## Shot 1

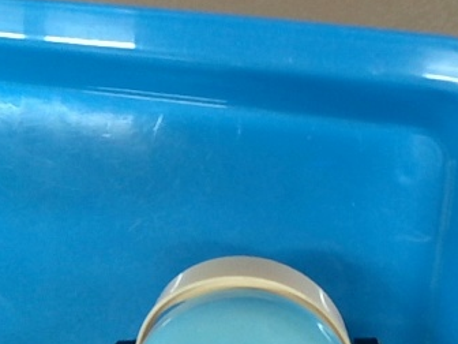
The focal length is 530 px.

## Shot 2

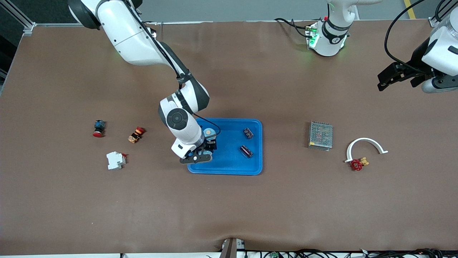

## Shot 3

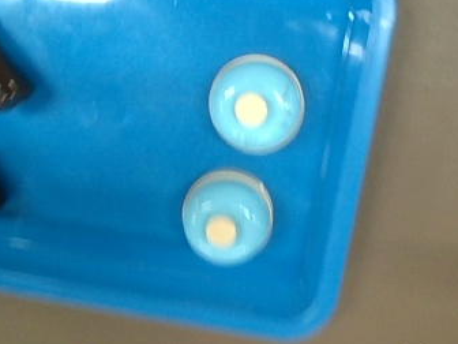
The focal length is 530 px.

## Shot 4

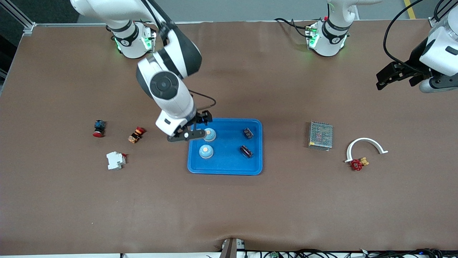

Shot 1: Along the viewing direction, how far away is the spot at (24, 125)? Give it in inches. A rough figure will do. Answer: About 8in from the camera.
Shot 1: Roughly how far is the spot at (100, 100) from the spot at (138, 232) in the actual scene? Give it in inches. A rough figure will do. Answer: Roughly 2in in a straight line.
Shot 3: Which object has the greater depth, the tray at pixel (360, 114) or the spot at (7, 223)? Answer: Probably the spot at (7, 223).
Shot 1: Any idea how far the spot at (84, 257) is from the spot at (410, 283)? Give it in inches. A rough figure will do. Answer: 4in or so.
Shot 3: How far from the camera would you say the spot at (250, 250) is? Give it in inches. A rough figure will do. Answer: The depth is 14in.
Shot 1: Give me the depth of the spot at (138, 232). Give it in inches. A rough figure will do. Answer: Looks like 7in.
